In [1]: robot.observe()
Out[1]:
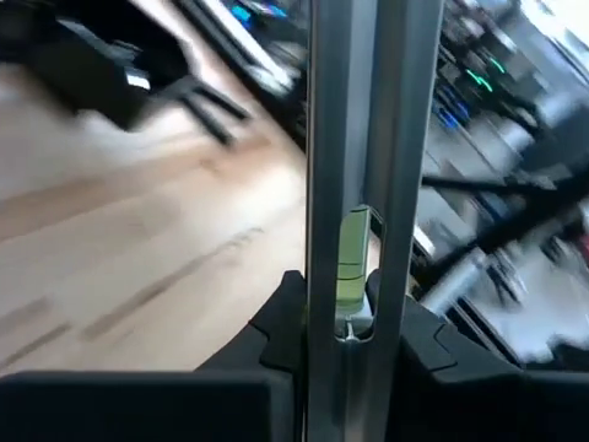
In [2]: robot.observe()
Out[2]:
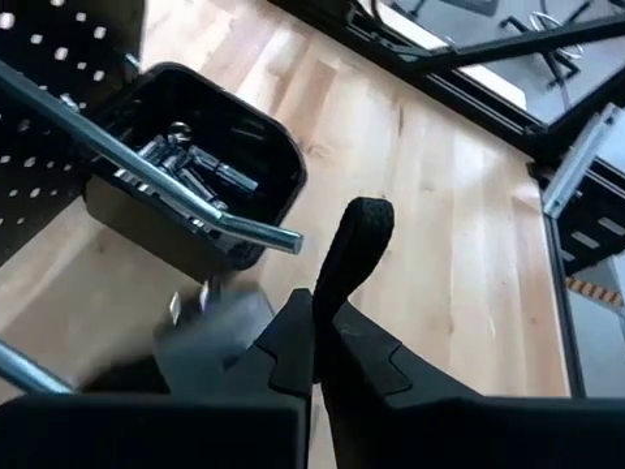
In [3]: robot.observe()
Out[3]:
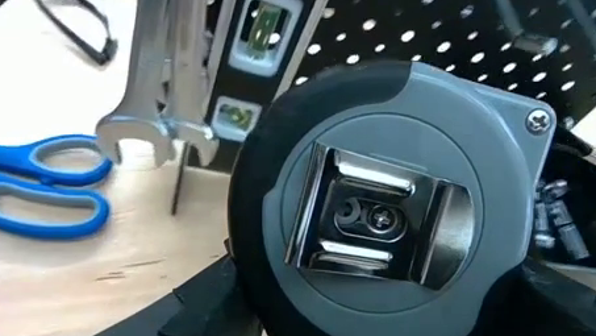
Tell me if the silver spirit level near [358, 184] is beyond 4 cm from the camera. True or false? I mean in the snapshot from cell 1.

True.

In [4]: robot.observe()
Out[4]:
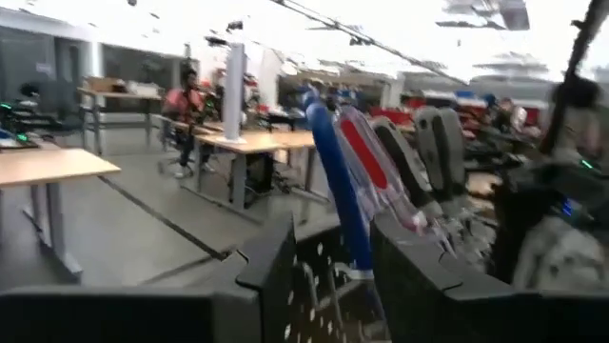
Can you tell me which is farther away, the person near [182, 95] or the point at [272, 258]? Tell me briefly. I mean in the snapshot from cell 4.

The person near [182, 95], I'd say.

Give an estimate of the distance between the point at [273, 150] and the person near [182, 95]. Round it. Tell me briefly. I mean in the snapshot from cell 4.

It comes to 153 cm.

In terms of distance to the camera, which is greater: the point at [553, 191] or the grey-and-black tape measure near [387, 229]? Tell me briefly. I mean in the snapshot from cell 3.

I'd go with the point at [553, 191].

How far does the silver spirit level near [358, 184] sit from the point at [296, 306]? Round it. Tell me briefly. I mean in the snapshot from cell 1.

Approximately 3 cm.

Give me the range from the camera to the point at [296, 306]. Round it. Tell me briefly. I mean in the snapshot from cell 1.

Maybe 8 cm.

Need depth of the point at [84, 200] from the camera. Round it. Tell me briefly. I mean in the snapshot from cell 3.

About 28 cm.

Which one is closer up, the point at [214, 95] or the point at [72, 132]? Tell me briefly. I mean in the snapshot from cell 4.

The point at [214, 95], it seems.

